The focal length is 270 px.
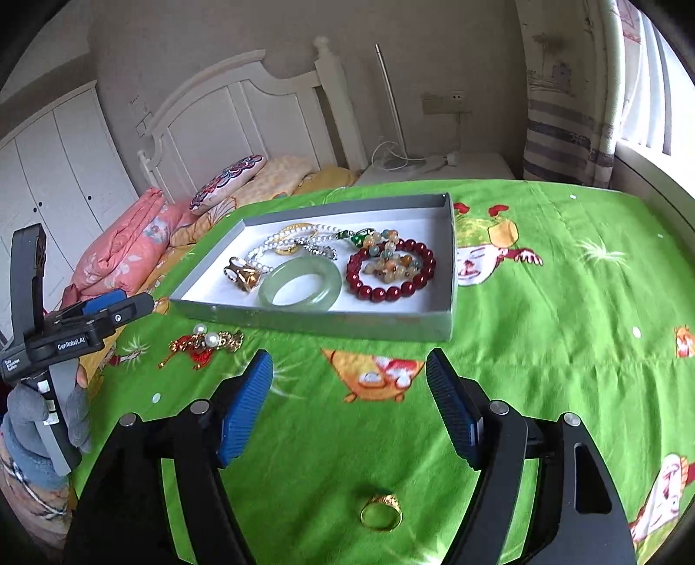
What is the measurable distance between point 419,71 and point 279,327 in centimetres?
96.7

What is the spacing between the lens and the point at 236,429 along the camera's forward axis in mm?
72

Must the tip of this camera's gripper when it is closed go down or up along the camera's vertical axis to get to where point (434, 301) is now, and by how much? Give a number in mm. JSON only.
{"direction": "up", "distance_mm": 26}

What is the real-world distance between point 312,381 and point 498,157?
947 millimetres

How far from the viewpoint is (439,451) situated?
0.119 m

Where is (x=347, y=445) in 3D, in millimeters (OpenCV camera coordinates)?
(-1, 91, 136)

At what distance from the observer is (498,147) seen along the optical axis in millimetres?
781

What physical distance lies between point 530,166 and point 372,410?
73.6cm

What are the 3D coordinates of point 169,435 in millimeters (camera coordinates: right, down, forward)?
(-57, 47, 61)

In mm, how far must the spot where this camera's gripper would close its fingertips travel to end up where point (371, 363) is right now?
50

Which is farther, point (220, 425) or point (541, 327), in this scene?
point (541, 327)

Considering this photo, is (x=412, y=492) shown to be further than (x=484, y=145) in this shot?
No

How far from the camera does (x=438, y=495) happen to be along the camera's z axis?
10.0cm

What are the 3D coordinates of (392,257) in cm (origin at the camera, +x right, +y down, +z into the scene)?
(3.6, -2.6, 23.0)

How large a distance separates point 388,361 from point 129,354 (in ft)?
1.080

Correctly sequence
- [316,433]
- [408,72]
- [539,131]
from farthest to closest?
[408,72], [539,131], [316,433]

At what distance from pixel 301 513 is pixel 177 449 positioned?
10.1 cm

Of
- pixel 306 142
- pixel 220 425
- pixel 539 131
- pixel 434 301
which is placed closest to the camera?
pixel 220 425

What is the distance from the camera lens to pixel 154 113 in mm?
1057

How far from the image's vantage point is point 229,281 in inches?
11.79

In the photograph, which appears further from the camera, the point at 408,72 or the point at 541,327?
the point at 408,72

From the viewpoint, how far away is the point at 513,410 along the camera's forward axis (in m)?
0.066

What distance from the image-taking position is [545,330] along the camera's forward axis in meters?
0.147

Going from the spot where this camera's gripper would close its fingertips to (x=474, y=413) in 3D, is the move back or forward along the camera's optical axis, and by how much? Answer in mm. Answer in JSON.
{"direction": "back", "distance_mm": 60}

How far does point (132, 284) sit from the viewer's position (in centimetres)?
78.4

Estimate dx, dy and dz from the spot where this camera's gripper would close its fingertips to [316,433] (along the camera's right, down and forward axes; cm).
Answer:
(-2.2, 5.3, 1.7)

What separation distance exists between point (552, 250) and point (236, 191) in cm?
96.1
